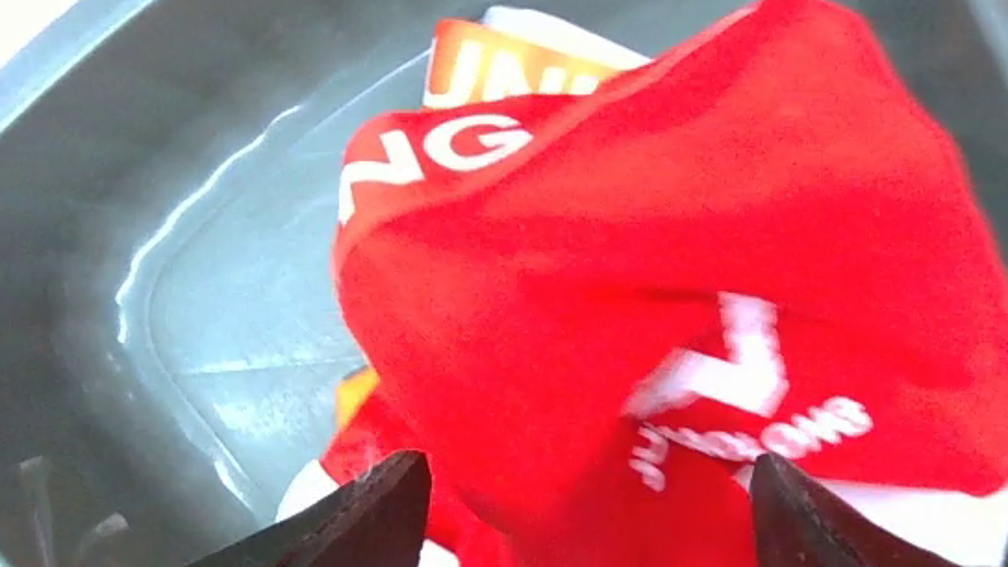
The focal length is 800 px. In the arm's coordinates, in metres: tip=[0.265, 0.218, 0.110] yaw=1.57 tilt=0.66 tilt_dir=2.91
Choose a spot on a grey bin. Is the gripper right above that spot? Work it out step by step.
Grey bin: pixel (100, 352)
Where the gripper would land: (589, 472)
Offset right in the image ≈ -0.120 m
Offset up in the image ≈ 0.009 m
Image right, in the arm's axes = (cos(yaw), sin(yaw)) = (cos(1.57), sin(1.57)) = (0.001, 1.000)
Image up, in the arm's axes = (-sin(yaw), cos(yaw)) = (-1.000, 0.001)
Move = offset right · image right + offset up · image up = -0.120 · (0.001, 1.000) + 0.009 · (-1.000, 0.001) = (-0.009, -0.120) m
Target = tip + move = (0.265, 0.218) + (-0.009, -0.120) = (0.256, 0.098) m
Distance to move = √((-0.009)² + (-0.120)²) = 0.120 m
Lined up (within 0.02 m)? 0.120 ≥ 0.02, so no
